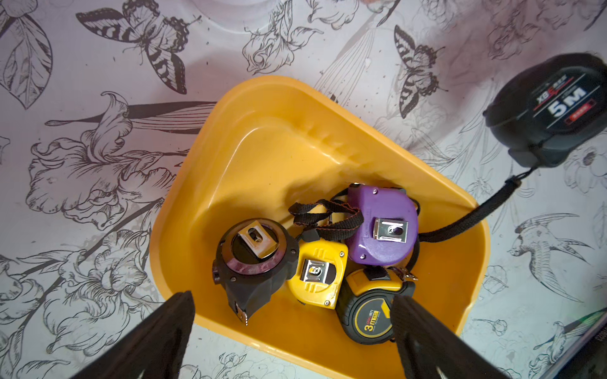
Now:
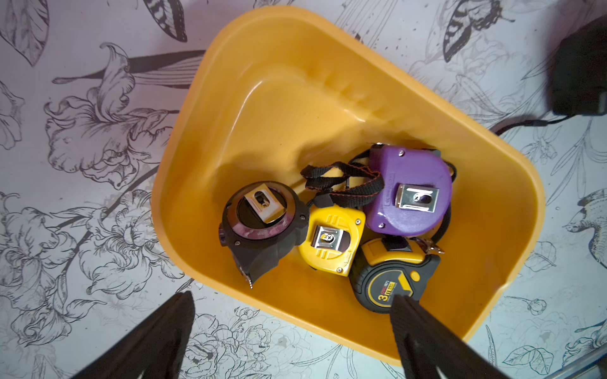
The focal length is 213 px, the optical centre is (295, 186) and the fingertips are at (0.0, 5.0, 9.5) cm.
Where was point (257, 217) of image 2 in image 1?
[251, 253]
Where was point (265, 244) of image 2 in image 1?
[260, 278]
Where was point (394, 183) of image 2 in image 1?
[371, 218]
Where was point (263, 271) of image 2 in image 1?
[257, 307]
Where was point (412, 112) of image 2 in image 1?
[380, 158]
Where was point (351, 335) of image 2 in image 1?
[342, 369]
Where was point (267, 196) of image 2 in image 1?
[260, 232]
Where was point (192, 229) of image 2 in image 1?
[185, 268]
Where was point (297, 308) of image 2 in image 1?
[289, 344]
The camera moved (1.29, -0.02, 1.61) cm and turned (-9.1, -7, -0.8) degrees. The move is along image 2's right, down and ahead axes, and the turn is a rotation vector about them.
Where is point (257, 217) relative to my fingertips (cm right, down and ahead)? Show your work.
In image 1: (251, 253)
Lens distortion: small
Without the rotation = (251, 253) rotated by (9.1, 7, 0.8) degrees = (278, 216)
Disparity in x = 278 − 257 = 21 px
Pixels from centre = 278 − 295 = -17 px
Depth = (focal length × move right − pixels from centre × move ahead) / disparity = (213 × 1.29 − (-17) × 1.61) / 21 = (274.77 − (-27.37)) / 21 = 302.14 / 21 = 14.4 cm
Right of the camera = (x − centre x) × depth / focal length = (257 − 295) × 14.4 / 213 = -2.6 cm
Down from the camera = (y − centre y) × depth / focal length = (217 − 186) × 14.4 / 213 = 2.1 cm
Offset = (right, down, depth) − fingertips = (-2.6, 2.1, 14.4) − (0.0, 5.0, 9.5) = (-2.6, -2.9, 4.9) cm
Between the fingers? no
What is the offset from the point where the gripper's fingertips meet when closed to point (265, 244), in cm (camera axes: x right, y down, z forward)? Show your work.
In image 1: (260, 278)
Lens distortion: small
Without the rotation = (260, 278) rotated by (9.1, 7, 0.8) degrees = (287, 239)
Disparity in x = 287 − 265 = 22 px
Pixels from centre = 287 − 295 = -8 px
Depth = (focal length × move right − pixels from centre × move ahead) / disparity = (213 × 1.29 − (-8) × 1.61) / 22 = (274.77 − (-12.88)) / 22 = 287.65 / 22 = 13.1 cm
Right of the camera ≈ -1.9 cm
Down from the camera ≈ 3.4 cm
Offset = (right, down, depth) − fingertips = (-1.9, 3.4, 13.1) − (0.0, 5.0, 9.5) = (-1.9, -1.6, 3.6) cm
Between the fingers? no
